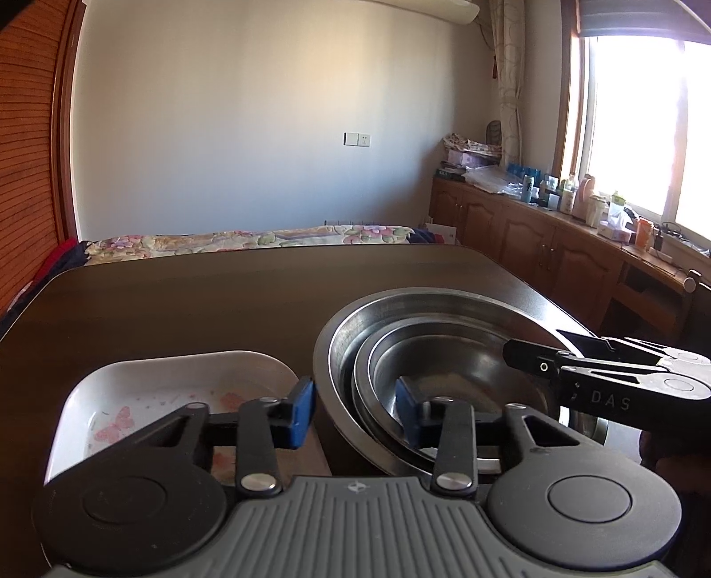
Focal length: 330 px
depth to point (423, 69) = 1.8 meters
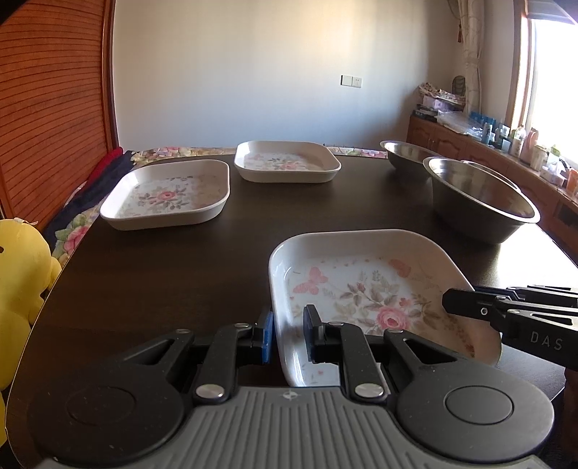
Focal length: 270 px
depth to point (125, 285) = 0.2 meters
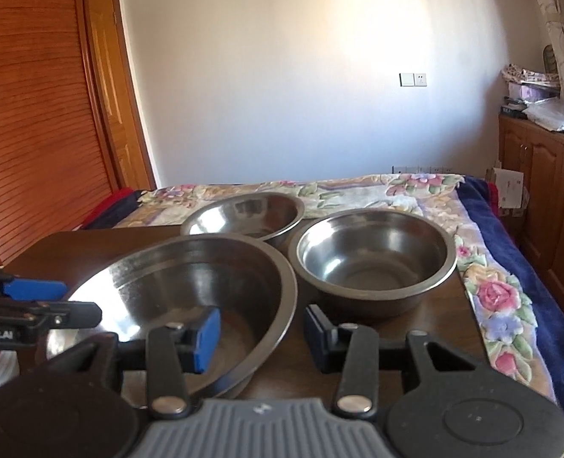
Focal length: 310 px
depth to point (234, 30) = 1.8 meters
